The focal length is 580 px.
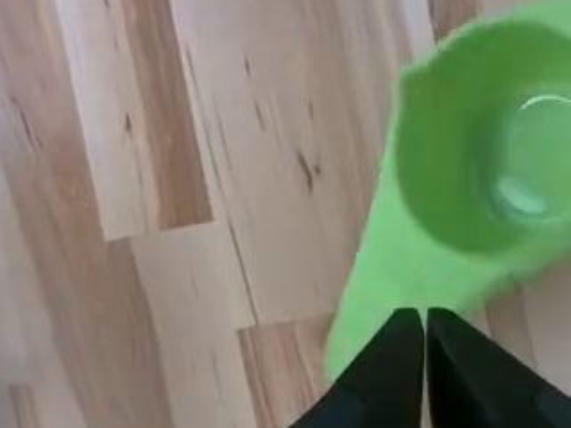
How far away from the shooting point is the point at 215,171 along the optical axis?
214 millimetres

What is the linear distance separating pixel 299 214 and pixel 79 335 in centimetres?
10.0

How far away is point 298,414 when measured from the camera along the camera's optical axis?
0.21m

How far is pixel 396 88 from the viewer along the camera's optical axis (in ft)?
0.63

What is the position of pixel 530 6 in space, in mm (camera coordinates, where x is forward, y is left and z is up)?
(177, -78, 66)

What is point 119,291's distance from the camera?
0.747 feet

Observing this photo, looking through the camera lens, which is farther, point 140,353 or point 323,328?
point 140,353

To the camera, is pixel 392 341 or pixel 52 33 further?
pixel 52 33

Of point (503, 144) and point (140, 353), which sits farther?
point (140, 353)

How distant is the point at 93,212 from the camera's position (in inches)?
9.04

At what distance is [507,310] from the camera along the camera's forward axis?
0.600 feet

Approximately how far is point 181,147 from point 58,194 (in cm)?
5.4

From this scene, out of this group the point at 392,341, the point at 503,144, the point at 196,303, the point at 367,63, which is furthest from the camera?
the point at 196,303

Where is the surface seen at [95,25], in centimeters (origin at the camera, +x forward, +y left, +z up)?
(22.6, 6.8, 6.8)

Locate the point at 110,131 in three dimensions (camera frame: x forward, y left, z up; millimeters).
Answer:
(226, 63, 30)

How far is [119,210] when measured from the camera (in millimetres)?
226

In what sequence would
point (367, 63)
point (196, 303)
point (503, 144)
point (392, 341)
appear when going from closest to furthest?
point (392, 341)
point (503, 144)
point (367, 63)
point (196, 303)

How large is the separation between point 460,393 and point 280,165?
140mm

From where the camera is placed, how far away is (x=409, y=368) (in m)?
0.08

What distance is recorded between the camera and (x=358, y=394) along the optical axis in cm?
6.9

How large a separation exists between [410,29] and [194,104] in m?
0.08

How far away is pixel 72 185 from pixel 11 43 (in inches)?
2.30

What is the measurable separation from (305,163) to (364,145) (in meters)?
0.02
